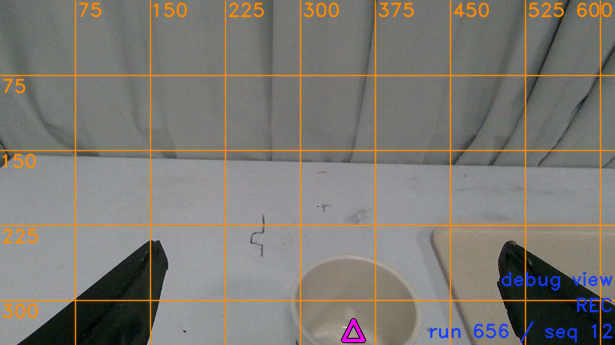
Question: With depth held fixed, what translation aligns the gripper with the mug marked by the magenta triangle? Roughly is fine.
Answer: 0.05 metres right, 0.26 metres down

